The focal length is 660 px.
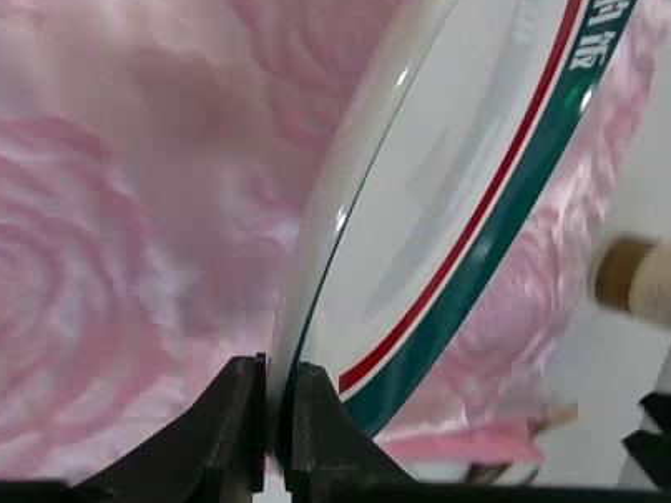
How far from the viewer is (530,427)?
580 mm

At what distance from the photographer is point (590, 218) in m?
0.55

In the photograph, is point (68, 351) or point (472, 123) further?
point (68, 351)

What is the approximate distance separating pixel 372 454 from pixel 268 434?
0.04m

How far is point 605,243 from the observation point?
0.59 meters

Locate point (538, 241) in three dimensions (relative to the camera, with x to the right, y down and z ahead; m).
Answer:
(0.152, -0.007, 0.501)

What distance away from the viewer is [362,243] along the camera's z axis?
17.3 centimetres

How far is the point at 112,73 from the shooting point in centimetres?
25.9

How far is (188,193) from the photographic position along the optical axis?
0.29m

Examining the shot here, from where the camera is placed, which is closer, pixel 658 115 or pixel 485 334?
pixel 485 334

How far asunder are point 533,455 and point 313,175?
341 millimetres

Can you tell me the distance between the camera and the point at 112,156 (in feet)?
0.88

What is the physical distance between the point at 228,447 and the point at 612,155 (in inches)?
20.59

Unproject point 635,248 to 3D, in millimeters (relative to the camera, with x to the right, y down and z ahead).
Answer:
(252, -2, 564)

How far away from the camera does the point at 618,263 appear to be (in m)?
0.57

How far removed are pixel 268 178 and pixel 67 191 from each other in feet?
0.32

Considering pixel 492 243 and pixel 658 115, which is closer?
pixel 492 243

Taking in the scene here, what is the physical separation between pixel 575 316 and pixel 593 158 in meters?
0.14

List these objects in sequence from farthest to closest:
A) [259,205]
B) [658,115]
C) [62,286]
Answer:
1. [658,115]
2. [259,205]
3. [62,286]

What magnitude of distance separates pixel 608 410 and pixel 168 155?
0.59 metres

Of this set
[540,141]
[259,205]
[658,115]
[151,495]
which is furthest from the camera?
[658,115]

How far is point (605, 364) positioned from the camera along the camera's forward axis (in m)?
0.66

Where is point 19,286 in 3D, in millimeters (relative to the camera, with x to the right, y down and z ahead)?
(-127, 14, 254)
